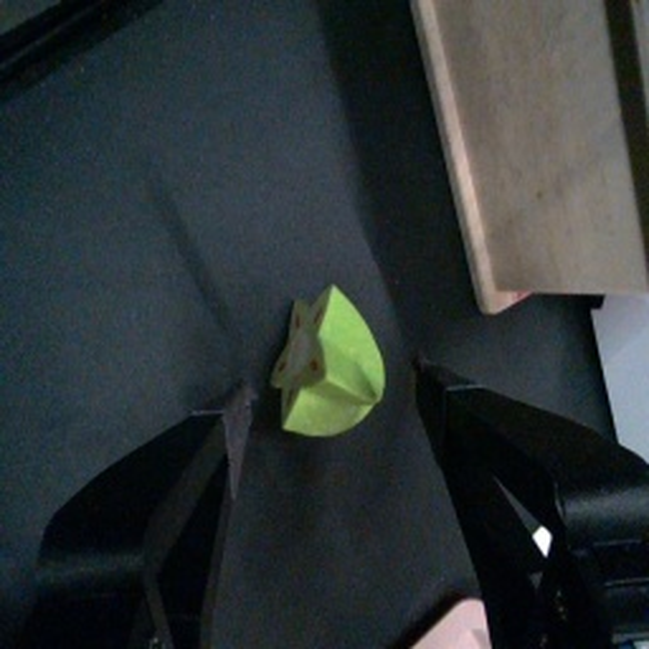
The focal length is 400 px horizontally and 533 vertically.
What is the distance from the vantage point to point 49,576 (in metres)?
0.069

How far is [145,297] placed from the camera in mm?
150

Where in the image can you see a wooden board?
[533, 140]

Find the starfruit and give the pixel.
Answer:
(330, 368)

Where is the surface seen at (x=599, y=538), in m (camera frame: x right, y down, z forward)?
(0.050, 0.029, 0.071)

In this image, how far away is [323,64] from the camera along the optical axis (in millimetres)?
164

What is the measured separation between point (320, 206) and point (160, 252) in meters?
0.065

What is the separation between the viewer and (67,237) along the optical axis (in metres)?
0.143

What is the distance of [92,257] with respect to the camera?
5.71 inches

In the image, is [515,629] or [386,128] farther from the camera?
[386,128]

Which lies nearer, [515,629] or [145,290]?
[515,629]

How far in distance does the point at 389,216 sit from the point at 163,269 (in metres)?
0.096

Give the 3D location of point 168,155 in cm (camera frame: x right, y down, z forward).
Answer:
(-5.9, -4.9, 14.9)

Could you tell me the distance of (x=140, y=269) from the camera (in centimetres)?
14.9

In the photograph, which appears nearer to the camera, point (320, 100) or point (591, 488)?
point (591, 488)

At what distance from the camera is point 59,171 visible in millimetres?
141

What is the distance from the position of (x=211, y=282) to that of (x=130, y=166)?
0.043m

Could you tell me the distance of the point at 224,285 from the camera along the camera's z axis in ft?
0.516
